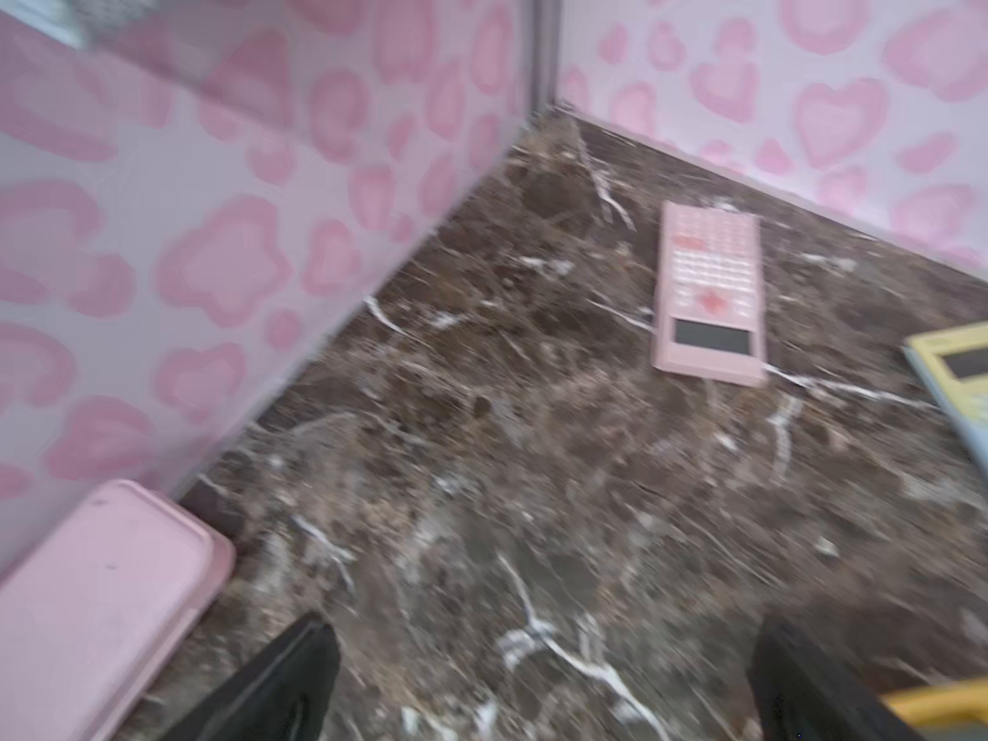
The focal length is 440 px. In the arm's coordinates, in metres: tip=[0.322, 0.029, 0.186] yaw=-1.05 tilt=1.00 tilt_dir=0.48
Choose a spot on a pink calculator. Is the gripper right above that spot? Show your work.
Pink calculator: at (707, 297)
Spot straight below the gripper: (526, 649)
Error right in the picture ≈ 0.142 m
Error up in the picture ≈ 0.231 m
Picture right, in the arm's axes = (cos(yaw), sin(yaw)) = (cos(-1.05), sin(-1.05)) = (0.498, -0.867)
Picture up, in the arm's axes = (-sin(yaw), cos(yaw)) = (0.867, 0.498)
Move = error right × picture right + error up × picture up = 0.142 × (0.498, -0.867) + 0.231 × (0.867, 0.498) = (0.271, -0.008) m
New position = tip + move = (0.322, 0.029) + (0.271, -0.008) = (0.593, 0.021) m
Distance to move = √(0.271² + (-0.008)²) = 0.271 m
Lined up (within 0.02 m)? 0.271 ≥ 0.02, so no
